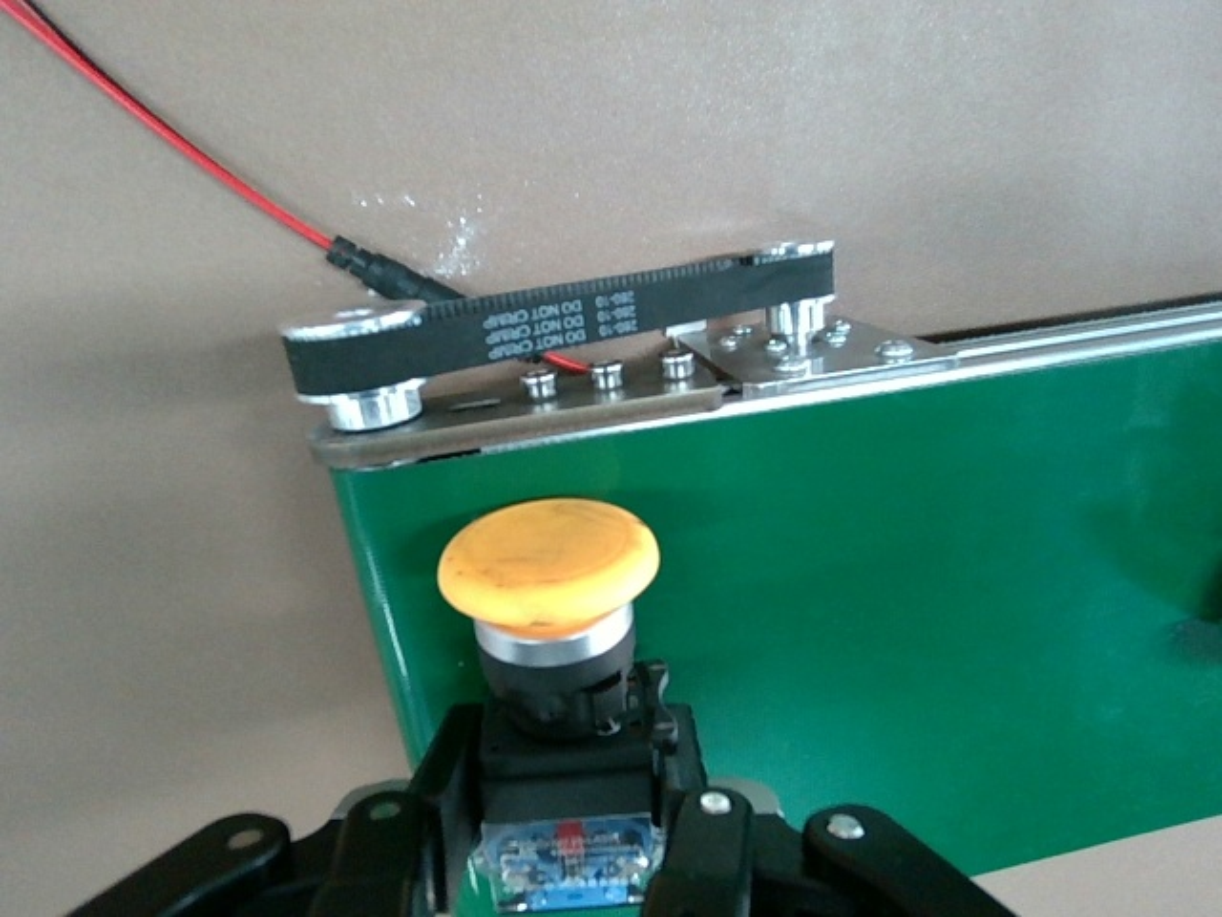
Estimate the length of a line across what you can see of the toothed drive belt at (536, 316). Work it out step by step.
Physical span: about 12.2 cm
Edge pixels: (290, 369), (832, 254)
Apparent span = sqrt((832 - 290)^2 + (369 - 254)^2) = 554 px
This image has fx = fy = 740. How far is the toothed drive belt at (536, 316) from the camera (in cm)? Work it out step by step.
Distance = focal length * physical span / apparent span = 740 * 12.2 / 554 = 16.3 cm
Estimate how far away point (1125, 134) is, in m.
0.216
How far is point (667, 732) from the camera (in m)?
0.140
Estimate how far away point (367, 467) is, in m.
0.142
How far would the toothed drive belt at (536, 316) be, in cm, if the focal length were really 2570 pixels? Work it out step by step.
Distance = focal length * physical span / apparent span = 2570 * 12.2 / 554 = 56.6 cm
